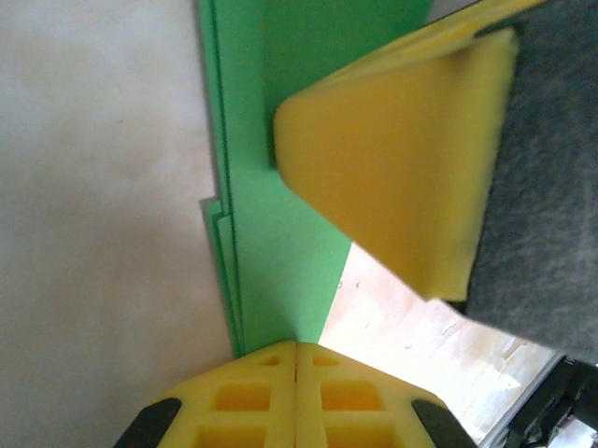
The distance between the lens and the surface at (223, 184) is 6.5 centimetres.
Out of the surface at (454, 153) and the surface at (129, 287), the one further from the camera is the surface at (129, 287).
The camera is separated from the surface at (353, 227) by 5.6 centimetres.
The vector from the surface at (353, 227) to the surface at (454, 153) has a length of 2.0 centimetres.
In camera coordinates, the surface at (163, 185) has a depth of 6.0 centimetres.
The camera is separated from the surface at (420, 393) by 6.6 centimetres.
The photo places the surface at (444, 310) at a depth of 13.7 centimetres.
